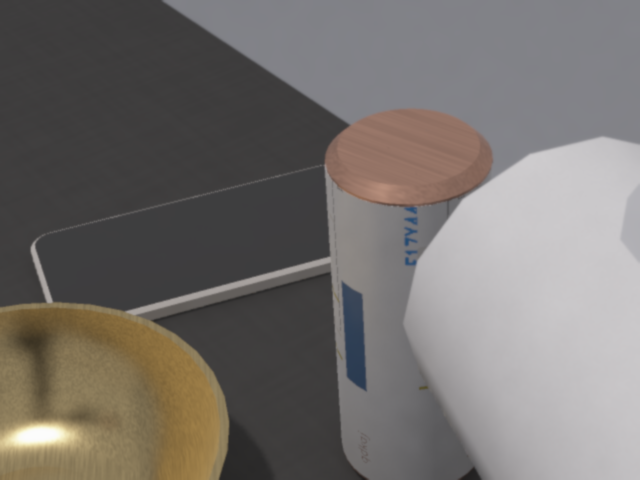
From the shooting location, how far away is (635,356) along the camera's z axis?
0.829 ft

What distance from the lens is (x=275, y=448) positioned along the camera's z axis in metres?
0.494

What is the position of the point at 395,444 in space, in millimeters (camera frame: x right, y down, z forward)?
(26, 71, 454)

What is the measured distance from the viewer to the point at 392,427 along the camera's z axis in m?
0.450

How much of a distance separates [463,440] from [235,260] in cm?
28.3

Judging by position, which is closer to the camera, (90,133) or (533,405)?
(533,405)

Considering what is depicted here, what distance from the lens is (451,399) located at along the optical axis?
0.297 meters

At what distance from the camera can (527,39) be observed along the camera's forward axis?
2562 mm

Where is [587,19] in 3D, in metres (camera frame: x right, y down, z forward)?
(0.536, -0.442, 2.615)

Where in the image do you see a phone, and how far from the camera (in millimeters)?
(192, 249), 584 millimeters

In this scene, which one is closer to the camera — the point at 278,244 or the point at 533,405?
the point at 533,405

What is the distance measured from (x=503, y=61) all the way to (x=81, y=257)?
199.8 cm

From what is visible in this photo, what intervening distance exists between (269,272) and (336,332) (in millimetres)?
122

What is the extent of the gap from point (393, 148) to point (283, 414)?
14.3 cm

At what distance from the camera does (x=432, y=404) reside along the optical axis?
1.451 ft

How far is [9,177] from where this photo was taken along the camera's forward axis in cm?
65.5

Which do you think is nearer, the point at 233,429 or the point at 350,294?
the point at 350,294

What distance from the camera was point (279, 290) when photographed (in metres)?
0.571
